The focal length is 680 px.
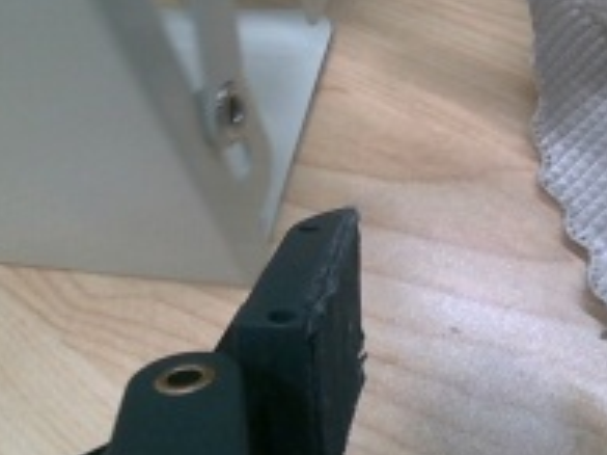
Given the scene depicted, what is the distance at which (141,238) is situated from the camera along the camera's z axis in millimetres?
141

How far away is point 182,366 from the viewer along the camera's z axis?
75mm

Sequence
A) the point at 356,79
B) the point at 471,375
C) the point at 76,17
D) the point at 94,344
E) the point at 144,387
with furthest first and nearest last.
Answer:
the point at 356,79
the point at 94,344
the point at 471,375
the point at 76,17
the point at 144,387

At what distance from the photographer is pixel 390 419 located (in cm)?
12.2

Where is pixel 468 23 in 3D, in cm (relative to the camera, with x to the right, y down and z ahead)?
(4.5, -5.6, 18.0)

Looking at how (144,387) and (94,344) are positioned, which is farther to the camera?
(94,344)

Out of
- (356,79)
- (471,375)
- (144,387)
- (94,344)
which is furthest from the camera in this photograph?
(356,79)

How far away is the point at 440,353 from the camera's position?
0.417ft

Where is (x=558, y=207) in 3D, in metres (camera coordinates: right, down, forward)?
(0.056, -0.005, 0.140)

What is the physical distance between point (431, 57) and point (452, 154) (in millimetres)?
34

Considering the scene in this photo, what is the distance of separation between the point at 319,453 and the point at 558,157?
0.320 feet

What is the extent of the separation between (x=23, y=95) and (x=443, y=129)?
0.088 metres

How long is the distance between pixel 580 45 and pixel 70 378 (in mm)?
133

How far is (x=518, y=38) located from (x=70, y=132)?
11.3cm

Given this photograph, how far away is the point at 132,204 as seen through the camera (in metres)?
0.132

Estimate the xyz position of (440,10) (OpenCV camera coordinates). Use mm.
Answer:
(38, -60, 185)

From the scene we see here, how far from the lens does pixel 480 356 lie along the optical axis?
0.125 meters

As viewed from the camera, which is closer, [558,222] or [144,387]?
[144,387]

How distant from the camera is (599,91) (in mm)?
151

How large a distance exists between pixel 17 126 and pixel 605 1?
0.121m

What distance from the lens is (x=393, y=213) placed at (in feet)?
0.488

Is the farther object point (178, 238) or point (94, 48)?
point (178, 238)

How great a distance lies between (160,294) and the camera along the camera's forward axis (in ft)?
0.493
